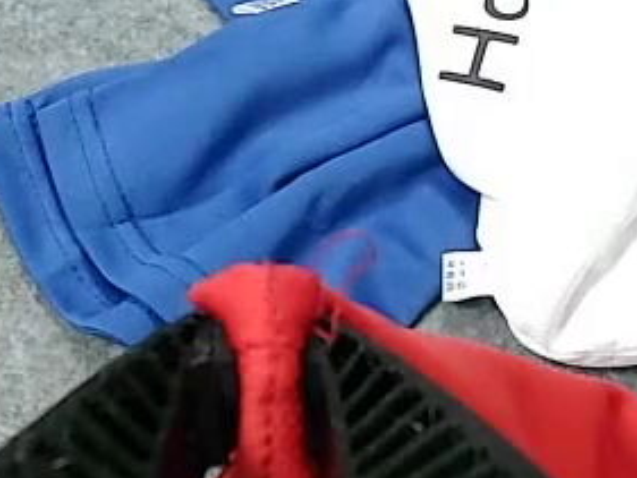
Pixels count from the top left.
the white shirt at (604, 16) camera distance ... 288 mm.
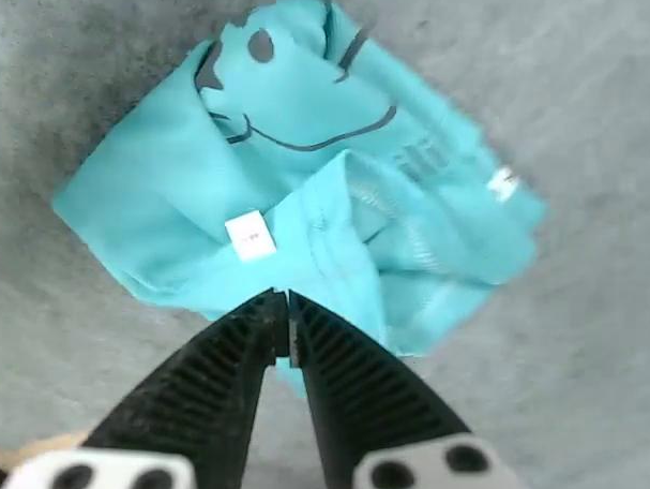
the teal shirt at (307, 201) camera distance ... 210 mm.
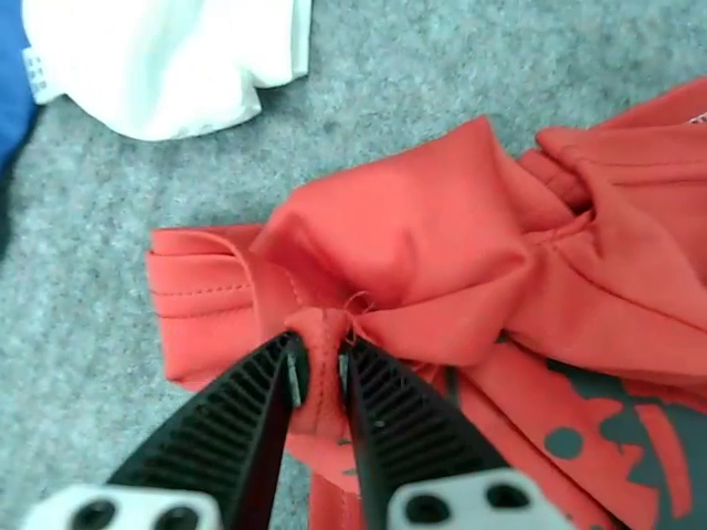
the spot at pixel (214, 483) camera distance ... 80 mm.
